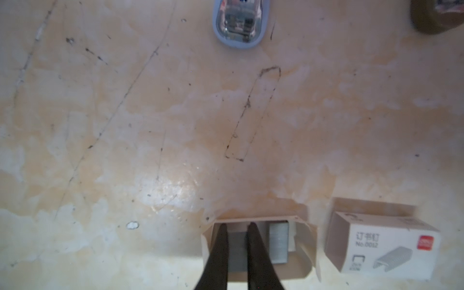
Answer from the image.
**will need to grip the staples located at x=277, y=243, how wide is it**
approx. 1.2cm

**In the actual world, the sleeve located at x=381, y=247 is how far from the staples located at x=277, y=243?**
approx. 5.8cm

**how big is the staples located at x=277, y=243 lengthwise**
approx. 2.5cm

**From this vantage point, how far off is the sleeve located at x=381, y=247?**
approx. 9.2cm

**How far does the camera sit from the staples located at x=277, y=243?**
approx. 9.9cm

